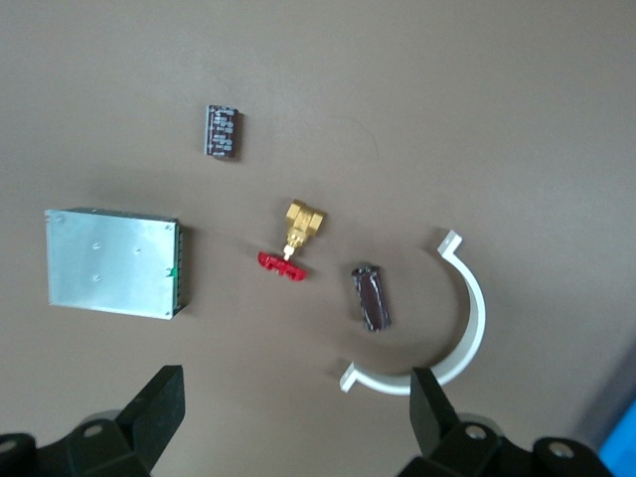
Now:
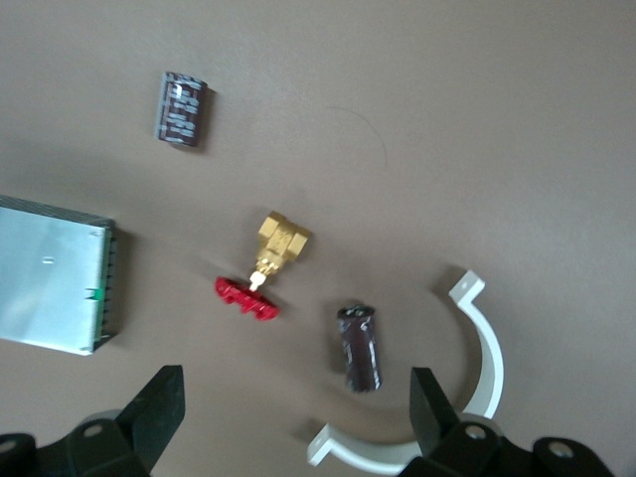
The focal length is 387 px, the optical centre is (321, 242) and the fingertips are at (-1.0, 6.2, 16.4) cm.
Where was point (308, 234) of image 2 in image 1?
[323, 214]
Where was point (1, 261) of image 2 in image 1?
[104, 253]
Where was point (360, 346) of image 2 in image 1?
[370, 294]
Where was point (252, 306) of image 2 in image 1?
[286, 273]
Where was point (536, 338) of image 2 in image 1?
[510, 279]
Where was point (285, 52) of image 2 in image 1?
[293, 79]
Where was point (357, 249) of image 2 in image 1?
[362, 222]
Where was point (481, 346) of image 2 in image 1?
[467, 287]
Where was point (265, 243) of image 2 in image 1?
[292, 224]
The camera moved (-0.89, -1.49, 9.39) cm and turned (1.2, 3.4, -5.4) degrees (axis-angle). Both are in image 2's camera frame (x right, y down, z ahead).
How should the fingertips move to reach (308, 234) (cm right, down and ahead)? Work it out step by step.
Same point in image 1: (323, 214)
Lens distortion: small, but the parallax is too slight for a reliable depth
Depth by eye ≈ 28.9 cm
Right of the camera = (x - centre x) * depth / focal length = (308 - 321) * 28.9 / 387 = -1.0 cm
Down from the camera = (y - centre y) * depth / focal length = (234 - 242) * 28.9 / 387 = -0.6 cm
Offset = (right, down, depth) - fingertips = (-1.0, -0.6, 28.9) - (-1.0, 6.2, 16.4) = (0.0, -6.8, 12.5) cm
Between the fingers? no
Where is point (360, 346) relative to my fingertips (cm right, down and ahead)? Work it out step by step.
Same point in image 1: (370, 294)
Lens distortion: small
With the camera's turn undone = (370, 294) rotated by (-1.2, -3.4, 5.4) degrees = (341, 305)
Parallax in y = 305 - 346 = -41 px
Pixels from centre = 305 - 242 = 63 px
Depth = (focal length * move down - pixels from centre * move ahead) / parallax = (387 * (-1.49) - 63 * 9.39) / (-41) = (-576.63 - 591.57) / (-41) = -1168.2 / (-41) = 28.5 cm
Right of the camera = (x - centre x) * depth / focal length = (360 - 321) * 28.5 / 387 = 2.9 cm
Down from the camera = (y - centre y) * depth / focal length = (346 - 242) * 28.5 / 387 = 7.7 cm
Offset = (right, down, depth) - fingertips = (2.9, 7.7, 28.5) - (-1.0, 6.2, 16.4) = (3.9, 1.5, 12.1) cm
Between the fingers? no
